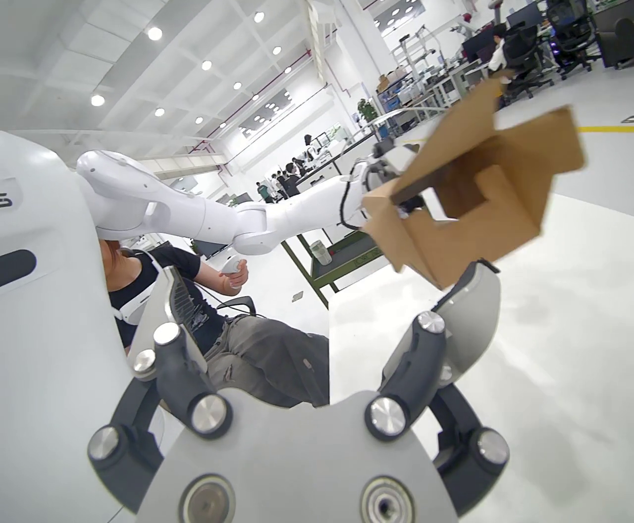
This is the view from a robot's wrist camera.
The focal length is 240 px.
(1) the depth at pixel [414, 97]? Measure in meters. Leave out the unit.
Solution: 4.99
(2) For this image, is pixel [74, 70] less than 6.2 metres away from the camera? True or false?
Solution: True.
(3) Which one is closer to the lens, pixel [531, 250] or pixel [241, 33], in this image?
Solution: pixel [531, 250]
(4) Is it the case that pixel [127, 146] lies farther from the camera than pixel [287, 394]? True or false?
Solution: True.
(5) Is the separation between pixel [478, 414] and the camera under 0.2 metres? True or false?
Solution: False.
